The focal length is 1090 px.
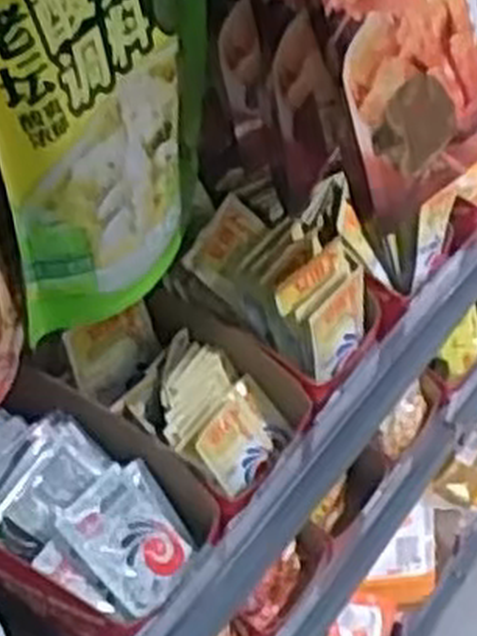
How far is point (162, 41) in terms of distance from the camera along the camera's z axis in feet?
1.982

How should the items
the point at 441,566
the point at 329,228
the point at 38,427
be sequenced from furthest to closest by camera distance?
the point at 441,566 > the point at 329,228 > the point at 38,427

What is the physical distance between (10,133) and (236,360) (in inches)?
13.43

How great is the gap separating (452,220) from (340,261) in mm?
162

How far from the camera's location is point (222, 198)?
89.2 cm

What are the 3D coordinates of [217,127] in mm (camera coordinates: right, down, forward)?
(-14, -126, 726)

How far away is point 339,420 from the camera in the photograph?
0.848m

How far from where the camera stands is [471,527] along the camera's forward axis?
4.525ft

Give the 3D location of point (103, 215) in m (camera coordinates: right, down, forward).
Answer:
(-0.074, -0.056, 0.606)

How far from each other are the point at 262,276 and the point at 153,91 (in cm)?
25.7

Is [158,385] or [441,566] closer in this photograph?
[158,385]

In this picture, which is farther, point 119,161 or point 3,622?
point 3,622

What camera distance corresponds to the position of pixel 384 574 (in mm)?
1261

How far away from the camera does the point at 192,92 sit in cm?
68.4

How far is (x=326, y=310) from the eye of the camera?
2.717 feet

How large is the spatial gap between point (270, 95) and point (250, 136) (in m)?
0.060

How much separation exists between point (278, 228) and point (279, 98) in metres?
0.223

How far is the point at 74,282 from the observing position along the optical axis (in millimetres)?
620

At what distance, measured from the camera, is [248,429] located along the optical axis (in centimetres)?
81.3

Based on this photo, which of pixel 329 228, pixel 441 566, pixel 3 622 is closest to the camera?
pixel 3 622

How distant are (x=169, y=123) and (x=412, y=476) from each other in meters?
0.606

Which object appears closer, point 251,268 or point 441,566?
point 251,268

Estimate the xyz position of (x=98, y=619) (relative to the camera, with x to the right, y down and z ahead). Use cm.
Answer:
(-8.8, 19.1, 69.7)
